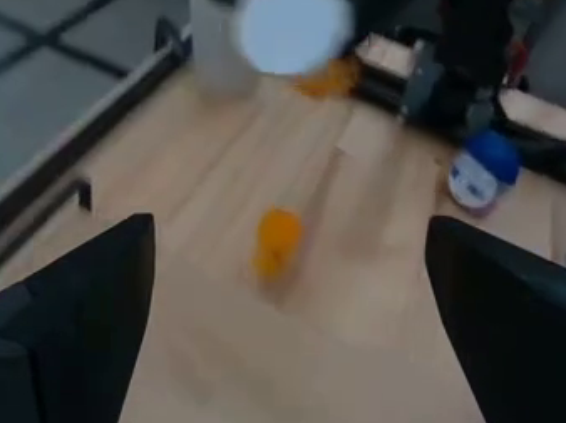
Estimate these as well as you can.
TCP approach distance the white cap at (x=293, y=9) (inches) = 5.2
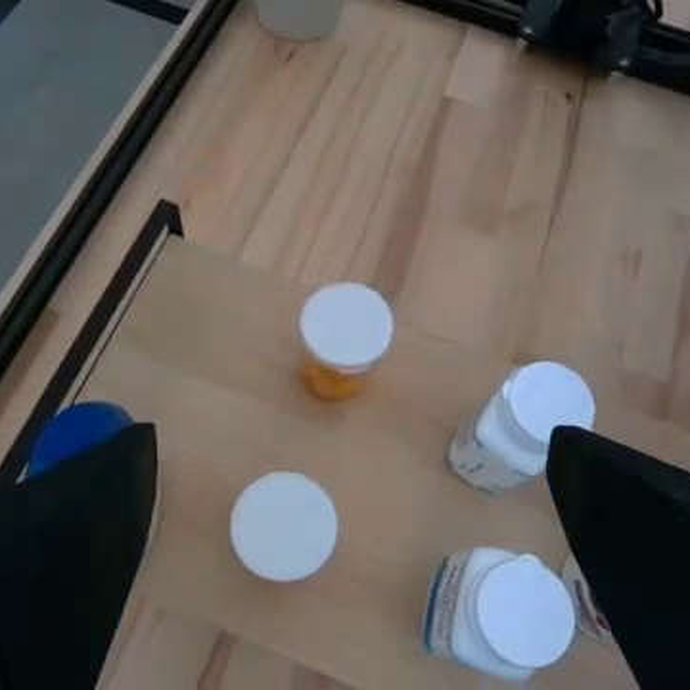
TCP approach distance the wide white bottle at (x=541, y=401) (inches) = 6.3
